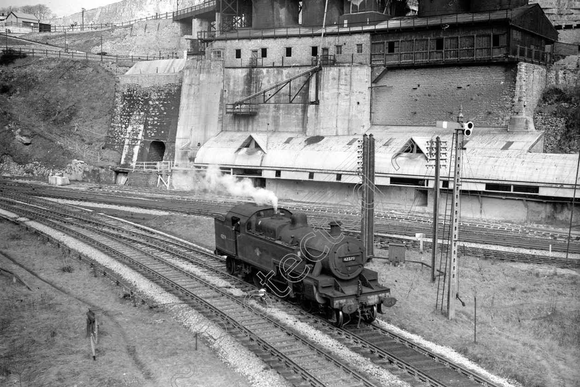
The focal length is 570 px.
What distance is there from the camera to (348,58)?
4750cm

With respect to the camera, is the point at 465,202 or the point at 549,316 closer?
the point at 549,316

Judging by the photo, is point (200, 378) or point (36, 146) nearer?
point (200, 378)

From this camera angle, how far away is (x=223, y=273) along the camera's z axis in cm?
2278

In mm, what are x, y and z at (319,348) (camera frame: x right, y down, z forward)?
(793, 4139, 15188)

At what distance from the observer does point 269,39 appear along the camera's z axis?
50.0 meters

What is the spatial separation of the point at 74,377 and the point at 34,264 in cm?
1215

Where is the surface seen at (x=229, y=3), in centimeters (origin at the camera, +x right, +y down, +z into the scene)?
(-609, -1926, 5766)

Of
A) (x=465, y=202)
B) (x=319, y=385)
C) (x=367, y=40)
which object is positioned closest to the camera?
(x=319, y=385)

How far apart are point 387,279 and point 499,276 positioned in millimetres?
4870

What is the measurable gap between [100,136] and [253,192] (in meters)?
35.3

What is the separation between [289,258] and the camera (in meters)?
17.9

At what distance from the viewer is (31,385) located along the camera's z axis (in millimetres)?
13141

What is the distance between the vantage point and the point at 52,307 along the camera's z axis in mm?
18562

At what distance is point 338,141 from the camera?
45.0 metres

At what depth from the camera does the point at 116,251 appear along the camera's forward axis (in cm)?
2589

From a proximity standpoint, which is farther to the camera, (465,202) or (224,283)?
(465,202)

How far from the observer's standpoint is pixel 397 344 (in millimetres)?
15789

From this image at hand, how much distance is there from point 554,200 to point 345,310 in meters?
23.3

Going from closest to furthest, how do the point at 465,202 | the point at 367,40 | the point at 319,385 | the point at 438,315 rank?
the point at 319,385 < the point at 438,315 < the point at 465,202 < the point at 367,40

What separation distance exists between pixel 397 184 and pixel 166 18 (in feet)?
158

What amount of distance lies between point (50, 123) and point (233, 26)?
20.4 m

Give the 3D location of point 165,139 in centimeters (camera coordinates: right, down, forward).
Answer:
(-1194, -514, 5450)
